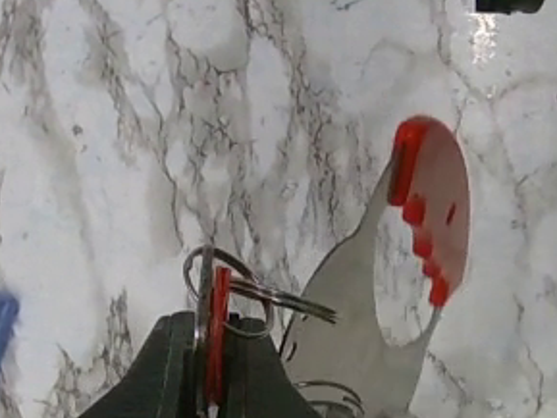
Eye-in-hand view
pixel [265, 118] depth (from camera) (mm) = 410
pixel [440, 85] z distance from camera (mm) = 375
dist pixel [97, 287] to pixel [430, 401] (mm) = 203
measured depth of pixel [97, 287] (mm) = 444
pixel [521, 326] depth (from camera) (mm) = 351
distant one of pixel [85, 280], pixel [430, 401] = pixel [85, 280]
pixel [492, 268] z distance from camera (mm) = 358
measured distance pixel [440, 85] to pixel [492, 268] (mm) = 93
